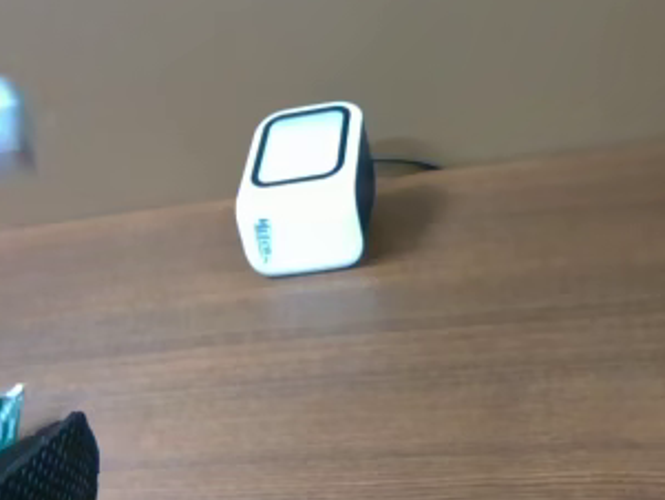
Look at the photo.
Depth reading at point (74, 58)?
~25.9 inches
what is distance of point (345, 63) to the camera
~23.5 inches
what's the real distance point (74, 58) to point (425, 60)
~12.3 inches
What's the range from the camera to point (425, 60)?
~22.8 inches
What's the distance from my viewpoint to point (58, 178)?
~28.8 inches
